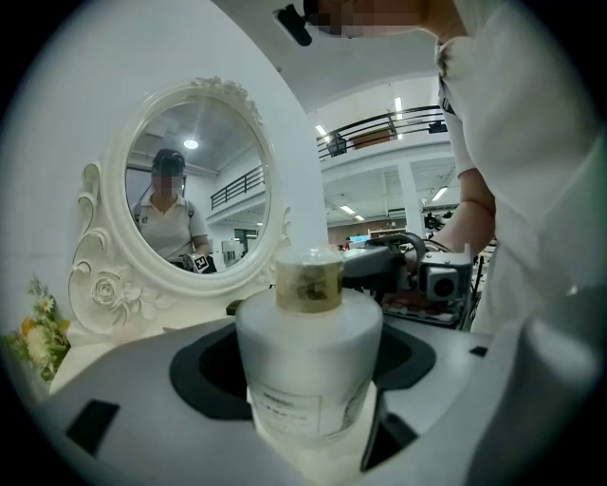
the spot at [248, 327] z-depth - 6.7 cm
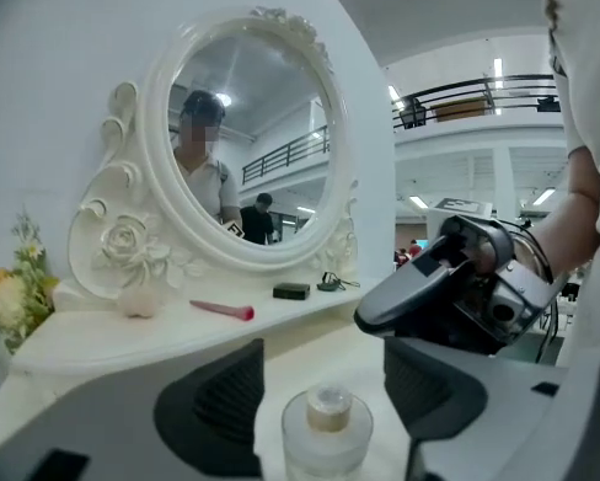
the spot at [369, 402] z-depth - 17.1 cm
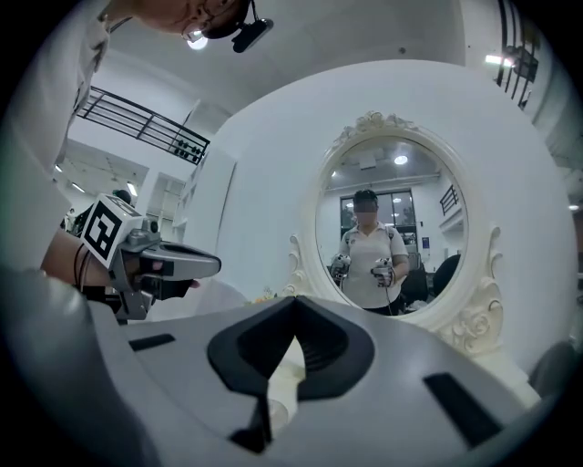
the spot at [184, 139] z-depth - 211.5 cm
